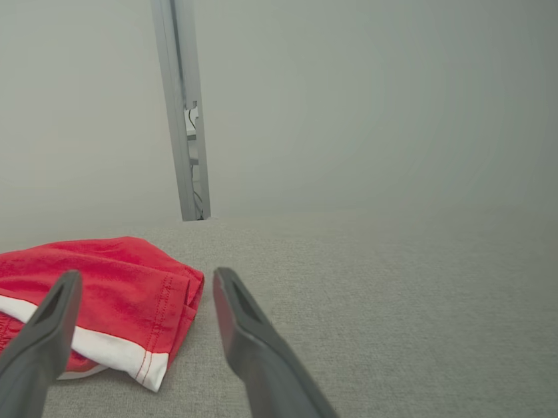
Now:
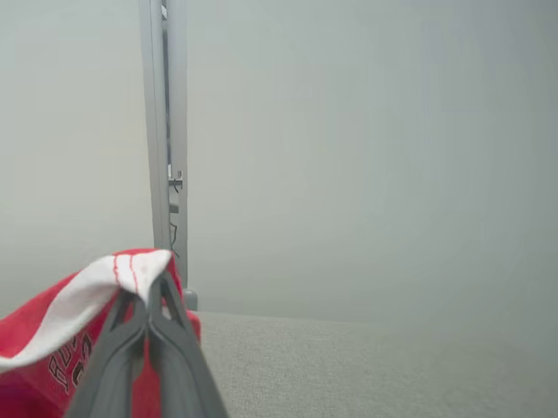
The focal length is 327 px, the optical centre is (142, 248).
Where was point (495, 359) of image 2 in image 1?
[497, 209]
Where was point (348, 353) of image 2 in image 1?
[369, 220]
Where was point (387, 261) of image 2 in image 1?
[396, 164]
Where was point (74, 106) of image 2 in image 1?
[87, 53]
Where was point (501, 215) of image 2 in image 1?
[498, 105]
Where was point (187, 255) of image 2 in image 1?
[208, 185]
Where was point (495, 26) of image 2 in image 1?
out of view
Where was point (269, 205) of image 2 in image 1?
[281, 125]
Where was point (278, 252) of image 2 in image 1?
[293, 170]
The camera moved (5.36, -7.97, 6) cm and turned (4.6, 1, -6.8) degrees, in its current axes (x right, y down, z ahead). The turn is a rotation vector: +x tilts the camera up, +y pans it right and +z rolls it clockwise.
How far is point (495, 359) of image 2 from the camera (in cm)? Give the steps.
Same point in image 1: (497, 209)
Lens distortion: too large to triangulate
Depth ≈ 31.4 cm
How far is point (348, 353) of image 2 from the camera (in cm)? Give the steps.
Same point in image 1: (369, 220)
Lens distortion: small
Corrected for the turn = (369, 220) rotated by (-4.6, -1, 6.8) degrees = (361, 273)
Parallax in y = 273 − 353 = -80 px
Pixels from centre = 273 − 248 = 25 px
Depth = (focal length × move down − pixels from centre × move ahead) ÷ parallax = (327 × (-7.97) − 25 × 6) ÷ (-80) = (-2606.19 − 150) ÷ (-80) = -2756.19 ÷ (-80) = 34.5 cm
